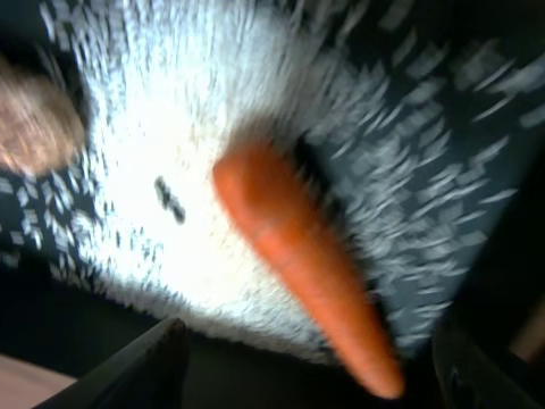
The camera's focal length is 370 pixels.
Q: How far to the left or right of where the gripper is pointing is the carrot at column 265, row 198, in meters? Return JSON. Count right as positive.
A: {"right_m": -0.016}
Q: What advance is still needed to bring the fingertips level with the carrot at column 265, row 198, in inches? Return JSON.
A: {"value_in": 2.0}
